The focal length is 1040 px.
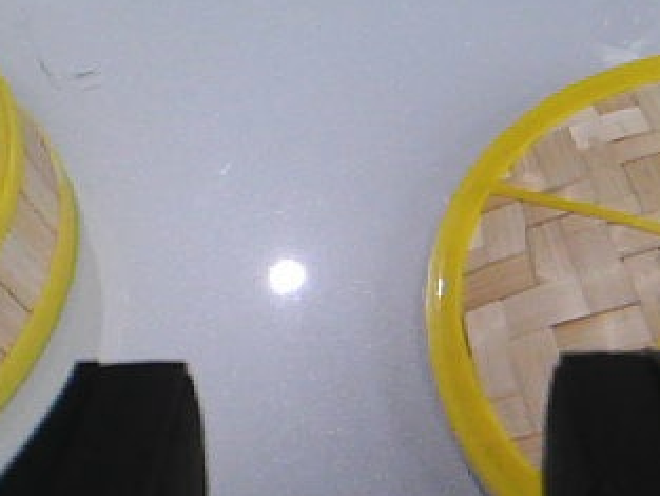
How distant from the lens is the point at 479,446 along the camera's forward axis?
1.155ft

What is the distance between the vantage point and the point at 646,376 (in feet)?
0.33

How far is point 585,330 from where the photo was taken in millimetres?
353

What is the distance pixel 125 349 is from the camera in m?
0.42

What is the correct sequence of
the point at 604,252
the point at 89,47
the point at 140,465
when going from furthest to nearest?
the point at 89,47, the point at 604,252, the point at 140,465

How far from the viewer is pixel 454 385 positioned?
364 mm

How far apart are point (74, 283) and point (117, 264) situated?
1.9 cm

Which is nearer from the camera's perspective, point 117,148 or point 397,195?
point 397,195

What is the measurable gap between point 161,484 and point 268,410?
308 millimetres

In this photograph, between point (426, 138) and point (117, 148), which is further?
point (117, 148)

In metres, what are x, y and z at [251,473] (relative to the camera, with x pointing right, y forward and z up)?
(-0.028, 0.383, -0.080)

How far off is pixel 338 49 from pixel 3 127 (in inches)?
6.24

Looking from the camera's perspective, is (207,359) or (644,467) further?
(207,359)

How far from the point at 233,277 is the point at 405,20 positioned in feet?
0.49

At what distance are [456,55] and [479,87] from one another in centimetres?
2.2

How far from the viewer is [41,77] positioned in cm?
50.6

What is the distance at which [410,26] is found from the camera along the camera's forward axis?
47.8cm

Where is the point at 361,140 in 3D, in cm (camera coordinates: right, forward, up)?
(1.4, 45.0, 4.7)

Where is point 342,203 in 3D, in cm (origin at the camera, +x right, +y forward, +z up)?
(0.5, 43.5, 1.9)

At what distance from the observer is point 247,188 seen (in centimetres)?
44.8

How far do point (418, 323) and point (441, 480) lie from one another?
61 mm

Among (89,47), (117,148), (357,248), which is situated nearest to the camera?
(357,248)

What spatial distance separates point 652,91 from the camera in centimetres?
40.6
